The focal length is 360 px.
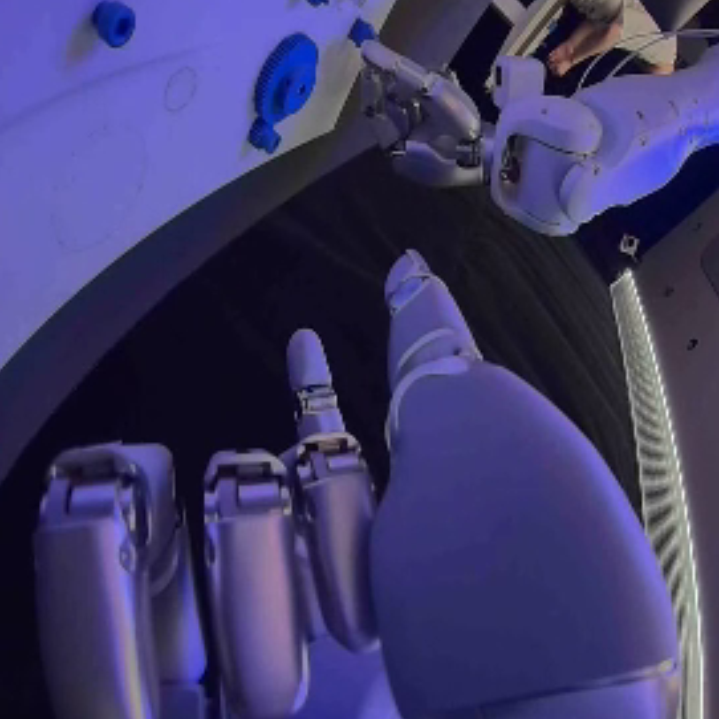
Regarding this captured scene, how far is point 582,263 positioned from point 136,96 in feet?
9.675

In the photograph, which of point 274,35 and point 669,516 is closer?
point 274,35

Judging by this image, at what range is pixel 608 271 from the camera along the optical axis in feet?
8.510

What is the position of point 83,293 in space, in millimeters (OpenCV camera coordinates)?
(-190, -41, 208)

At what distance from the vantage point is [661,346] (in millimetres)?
1740

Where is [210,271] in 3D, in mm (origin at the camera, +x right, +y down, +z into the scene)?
(-160, -78, 370)

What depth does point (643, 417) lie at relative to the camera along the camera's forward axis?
1.590 m

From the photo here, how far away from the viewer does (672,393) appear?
147.6 cm

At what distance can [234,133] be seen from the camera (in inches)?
9.91

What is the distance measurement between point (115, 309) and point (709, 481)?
75.40 inches

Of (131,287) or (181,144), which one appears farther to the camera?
(131,287)

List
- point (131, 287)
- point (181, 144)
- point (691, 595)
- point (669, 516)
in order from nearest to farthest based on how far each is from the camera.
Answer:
point (181, 144)
point (131, 287)
point (691, 595)
point (669, 516)

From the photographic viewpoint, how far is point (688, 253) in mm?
1910

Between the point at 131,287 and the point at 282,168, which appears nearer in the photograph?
the point at 131,287

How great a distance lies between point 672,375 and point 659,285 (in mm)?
866

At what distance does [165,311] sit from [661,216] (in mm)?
3437

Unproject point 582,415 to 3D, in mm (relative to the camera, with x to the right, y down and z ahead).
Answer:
(972, 176, 1361)

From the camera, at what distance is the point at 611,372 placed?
5.902 feet

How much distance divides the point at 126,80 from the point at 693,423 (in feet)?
6.865

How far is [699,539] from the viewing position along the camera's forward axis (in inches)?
37.03

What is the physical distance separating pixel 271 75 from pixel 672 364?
7.601 ft

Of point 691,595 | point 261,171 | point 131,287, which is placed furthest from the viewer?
point 691,595

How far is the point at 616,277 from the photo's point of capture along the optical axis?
2579 mm
